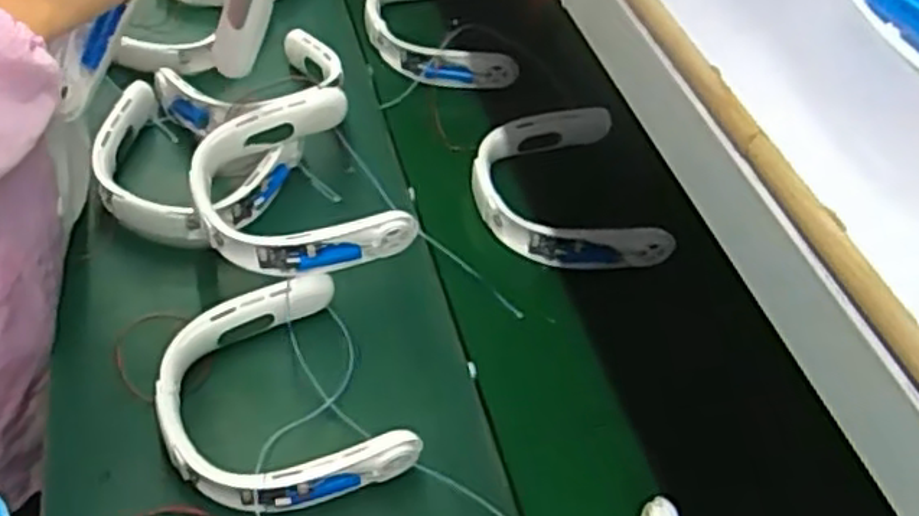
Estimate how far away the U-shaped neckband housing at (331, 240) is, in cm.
93.8
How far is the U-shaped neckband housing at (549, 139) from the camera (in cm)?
105.4
